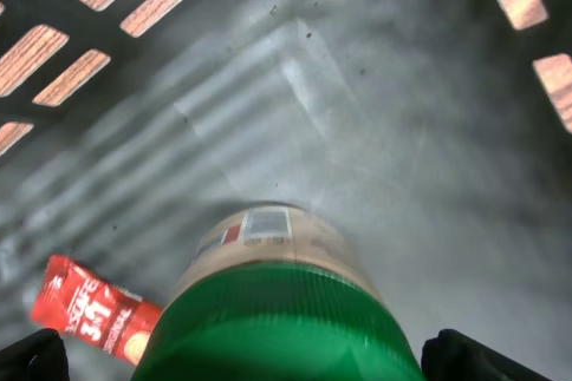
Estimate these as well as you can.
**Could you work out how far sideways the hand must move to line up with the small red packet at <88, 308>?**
left: 6.4 centimeters

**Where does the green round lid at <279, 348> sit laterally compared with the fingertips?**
right: 0.6 centimeters

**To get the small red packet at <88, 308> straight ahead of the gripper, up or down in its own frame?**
down

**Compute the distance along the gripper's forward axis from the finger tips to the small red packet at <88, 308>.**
around 5.0 centimeters

